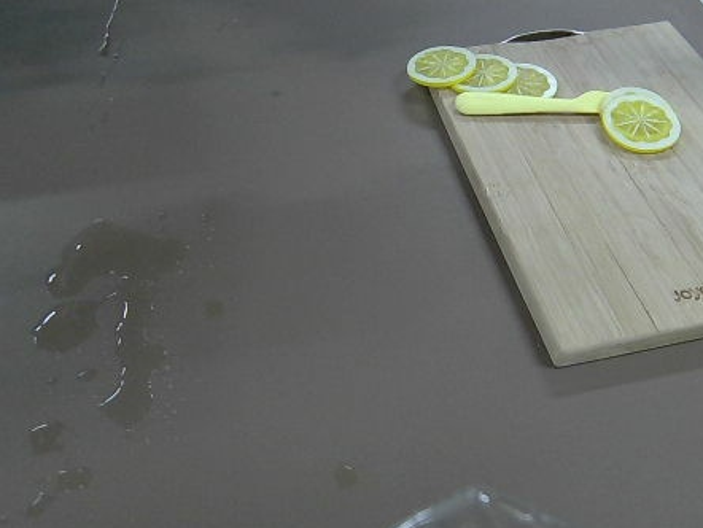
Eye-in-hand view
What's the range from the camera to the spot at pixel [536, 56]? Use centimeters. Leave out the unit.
62.6
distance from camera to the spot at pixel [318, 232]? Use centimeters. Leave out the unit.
52.1
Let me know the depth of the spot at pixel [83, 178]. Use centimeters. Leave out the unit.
57.0
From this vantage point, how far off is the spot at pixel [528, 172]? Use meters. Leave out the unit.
0.528
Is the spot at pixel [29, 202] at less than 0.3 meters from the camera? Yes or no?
No
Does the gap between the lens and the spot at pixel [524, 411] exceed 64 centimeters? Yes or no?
No
